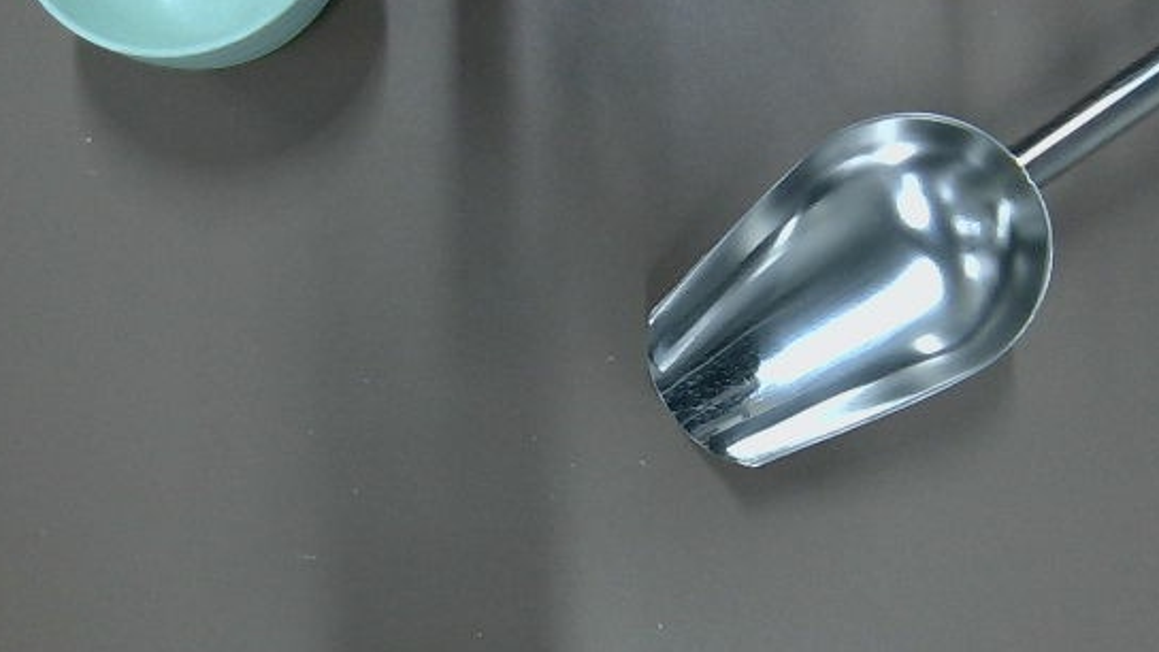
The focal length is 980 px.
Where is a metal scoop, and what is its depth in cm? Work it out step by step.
Position in the image: (887, 267)
Opposite edges: (907, 116), (1017, 337)
Size in pixels = √((1017 − 907)² + (337 − 116)²) = 247 px
Physical size ≈ 8.6 cm
Depth = focal length × physical size ÷ size in pixels = 980 × 8.6 ÷ 247 = 34.1 cm
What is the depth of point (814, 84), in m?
0.39
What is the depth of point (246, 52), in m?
0.38
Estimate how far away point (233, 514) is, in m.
0.40
